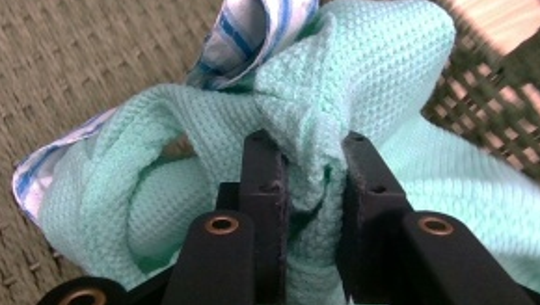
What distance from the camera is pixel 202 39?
22.6 centimetres

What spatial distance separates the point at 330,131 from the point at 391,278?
3.2 cm

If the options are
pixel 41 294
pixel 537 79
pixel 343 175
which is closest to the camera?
pixel 343 175

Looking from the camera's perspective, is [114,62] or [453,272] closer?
[453,272]

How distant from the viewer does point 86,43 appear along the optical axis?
219 mm

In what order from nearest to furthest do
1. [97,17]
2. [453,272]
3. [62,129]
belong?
[453,272] → [62,129] → [97,17]

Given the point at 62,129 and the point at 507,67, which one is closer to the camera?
the point at 507,67

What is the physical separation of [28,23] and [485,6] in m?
0.279

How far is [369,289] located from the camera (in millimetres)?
79

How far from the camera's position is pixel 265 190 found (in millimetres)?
78

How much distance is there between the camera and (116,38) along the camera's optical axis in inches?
8.72

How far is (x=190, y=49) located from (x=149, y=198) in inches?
4.94

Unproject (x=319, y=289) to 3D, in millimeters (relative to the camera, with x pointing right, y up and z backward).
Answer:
(11, -30, -90)

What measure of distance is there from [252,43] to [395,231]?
2.76 inches

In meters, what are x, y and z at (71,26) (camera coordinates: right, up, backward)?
(-0.110, 0.070, -0.221)

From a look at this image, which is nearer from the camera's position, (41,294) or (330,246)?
(330,246)

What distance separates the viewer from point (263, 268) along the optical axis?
3.00 inches

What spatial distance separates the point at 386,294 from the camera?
0.079 meters

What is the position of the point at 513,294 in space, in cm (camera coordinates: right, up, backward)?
(3.3, -1.9, -5.5)

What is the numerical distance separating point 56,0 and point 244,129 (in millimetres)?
185

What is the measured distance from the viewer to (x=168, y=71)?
8.59 inches

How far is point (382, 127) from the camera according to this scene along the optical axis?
0.117m

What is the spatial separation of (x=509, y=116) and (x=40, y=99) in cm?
22.4
